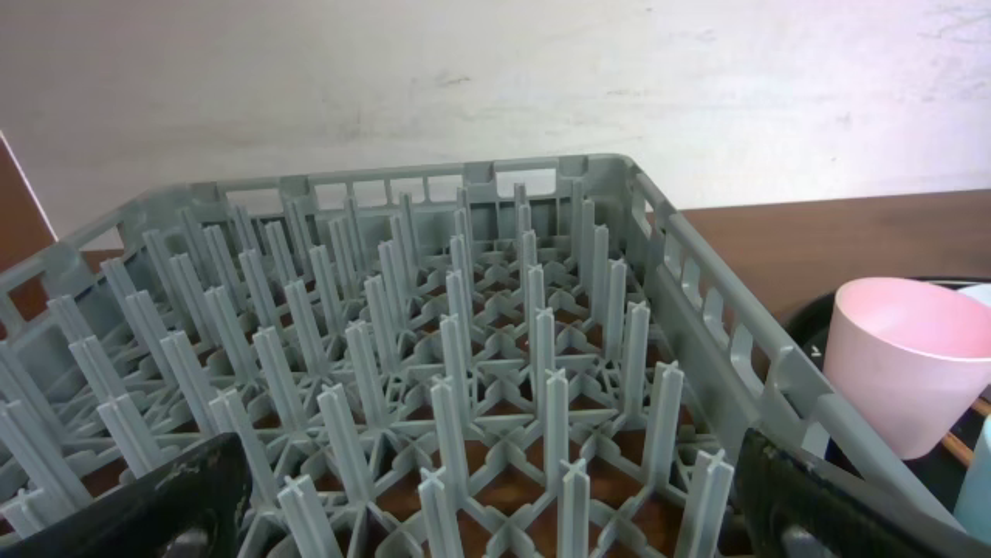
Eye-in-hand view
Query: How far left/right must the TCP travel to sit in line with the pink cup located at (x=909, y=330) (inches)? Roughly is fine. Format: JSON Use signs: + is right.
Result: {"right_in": 10}
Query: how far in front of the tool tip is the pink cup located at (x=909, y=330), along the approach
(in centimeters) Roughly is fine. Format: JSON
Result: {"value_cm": 18}
